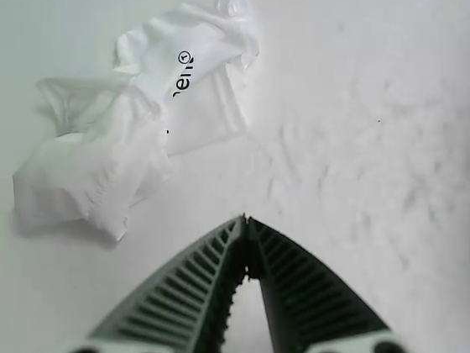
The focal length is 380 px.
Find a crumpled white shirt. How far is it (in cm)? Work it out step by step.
Position in the image: (143, 115)
Edges: (14, 197), (253, 63)
Span in the image = sqrt((253 - 14)^2 + (197 - 63)^2) = 274 px
Physical span: about 22.6 cm
Distance = focal length * physical span / span in the image = 380 * 22.6 / 274 = 31.3 cm
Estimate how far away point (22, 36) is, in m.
0.41
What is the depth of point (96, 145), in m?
0.29
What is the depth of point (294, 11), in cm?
36.1
